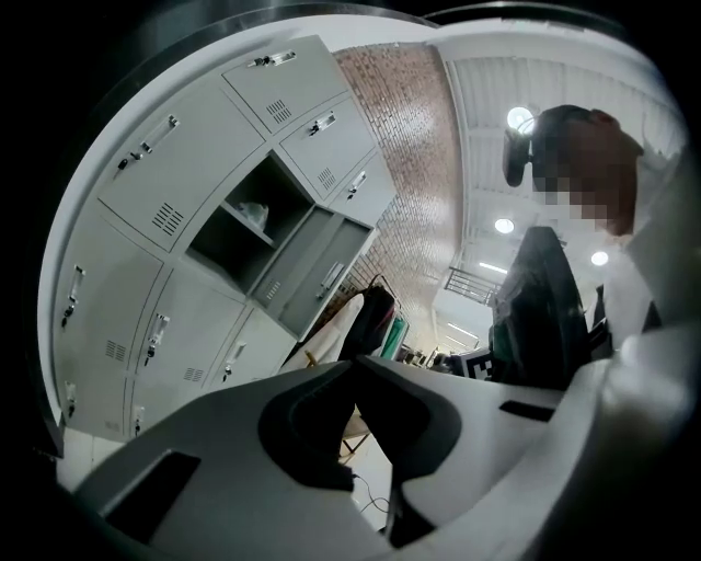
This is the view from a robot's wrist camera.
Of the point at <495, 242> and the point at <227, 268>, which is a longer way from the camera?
Looks like the point at <495, 242>.
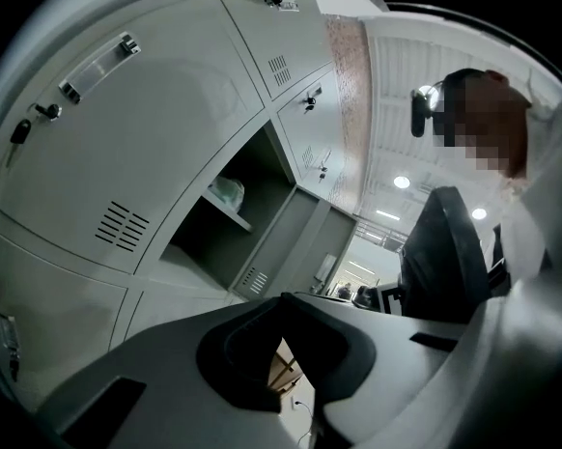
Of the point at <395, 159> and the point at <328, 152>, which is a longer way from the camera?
Looks like the point at <395, 159>.
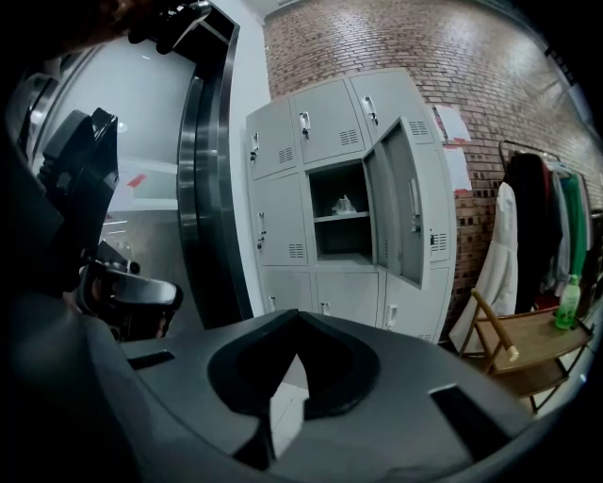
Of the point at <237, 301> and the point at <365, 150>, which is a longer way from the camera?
Looks like the point at <237, 301>.
